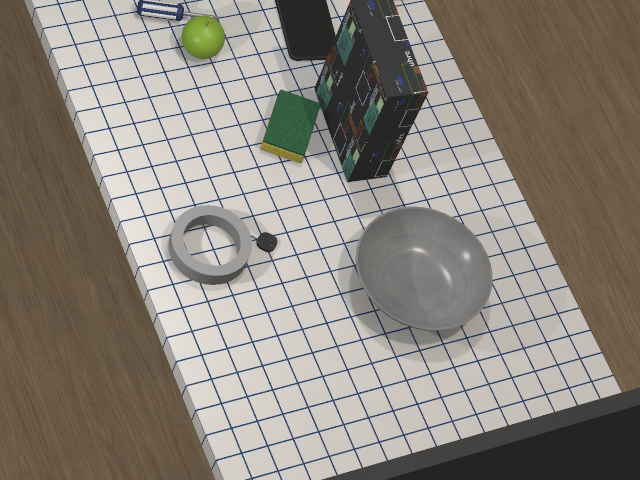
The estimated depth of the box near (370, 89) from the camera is 2.56 meters.
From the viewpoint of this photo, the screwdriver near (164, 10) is 2.73 meters away.
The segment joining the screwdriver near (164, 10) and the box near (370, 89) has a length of 0.35 meters.
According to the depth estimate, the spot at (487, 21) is 3.78 meters from the camera.
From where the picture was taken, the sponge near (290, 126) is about 2.68 meters away.
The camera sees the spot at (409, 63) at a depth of 2.55 meters.
